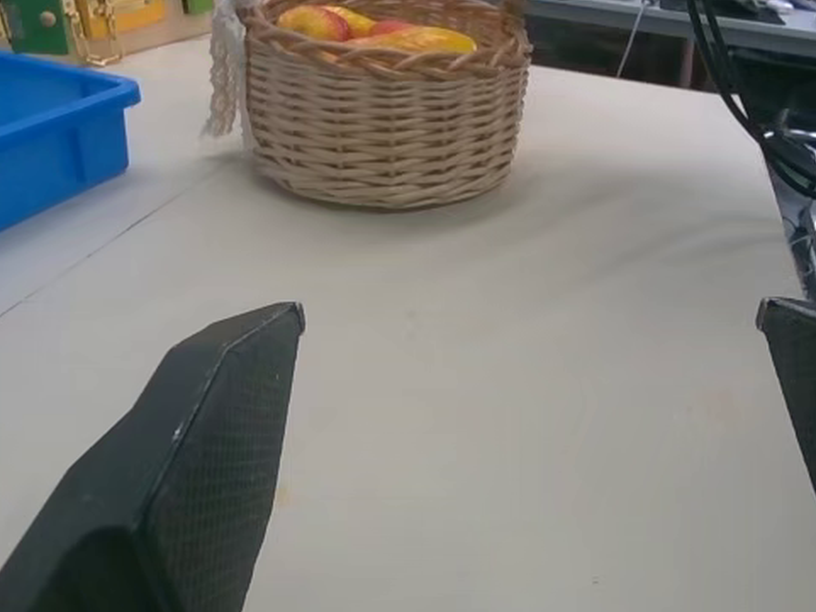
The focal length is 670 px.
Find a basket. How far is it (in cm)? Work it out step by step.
Location: (379, 127)
Edges: (244, 92), (520, 100)
Size in the image = sqrt((520 - 244)**2 + (100 - 92)**2) = 276 px
Physical size ~ 17.1 cm
Depth = focal length * physical size / size in the image = 670 * 17.1 / 276 = 41.5 cm
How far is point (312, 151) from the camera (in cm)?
40.0
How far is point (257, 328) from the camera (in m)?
0.084
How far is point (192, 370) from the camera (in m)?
0.072
